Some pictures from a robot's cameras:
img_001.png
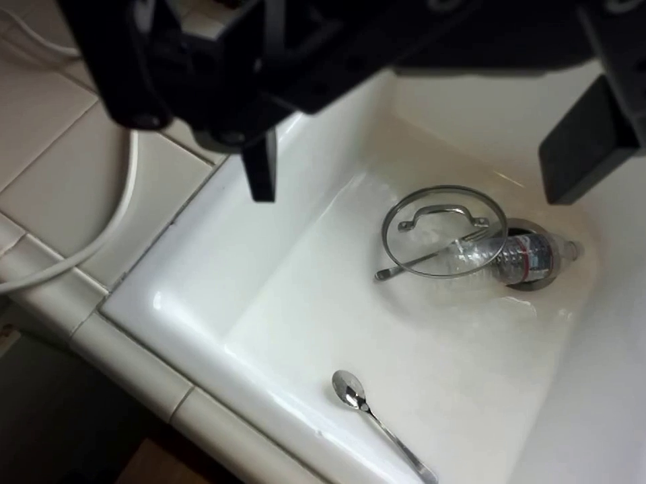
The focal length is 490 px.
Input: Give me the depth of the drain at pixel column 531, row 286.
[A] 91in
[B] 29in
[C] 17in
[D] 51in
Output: [C] 17in
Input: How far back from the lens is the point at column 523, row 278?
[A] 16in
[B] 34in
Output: [A] 16in
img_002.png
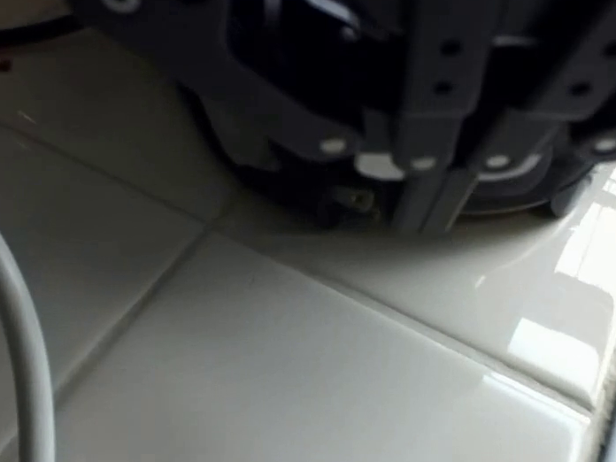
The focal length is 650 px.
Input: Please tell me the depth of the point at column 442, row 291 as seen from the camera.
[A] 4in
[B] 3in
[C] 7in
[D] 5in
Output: [C] 7in
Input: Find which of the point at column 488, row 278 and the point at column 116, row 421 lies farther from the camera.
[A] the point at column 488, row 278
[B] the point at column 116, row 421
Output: [A] the point at column 488, row 278
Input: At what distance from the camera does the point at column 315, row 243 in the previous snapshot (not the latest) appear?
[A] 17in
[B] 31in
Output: [A] 17in
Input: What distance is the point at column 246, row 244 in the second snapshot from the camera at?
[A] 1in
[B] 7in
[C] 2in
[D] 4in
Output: [B] 7in
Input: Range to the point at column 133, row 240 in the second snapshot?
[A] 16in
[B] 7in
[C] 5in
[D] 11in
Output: [B] 7in
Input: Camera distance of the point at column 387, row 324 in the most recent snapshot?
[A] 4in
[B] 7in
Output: [B] 7in
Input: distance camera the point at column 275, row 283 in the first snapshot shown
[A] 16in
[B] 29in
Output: [A] 16in
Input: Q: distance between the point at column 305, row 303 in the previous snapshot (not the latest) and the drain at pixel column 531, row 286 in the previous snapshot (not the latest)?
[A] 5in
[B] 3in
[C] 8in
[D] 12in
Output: [C] 8in
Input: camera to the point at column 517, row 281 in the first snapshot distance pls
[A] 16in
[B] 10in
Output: [A] 16in
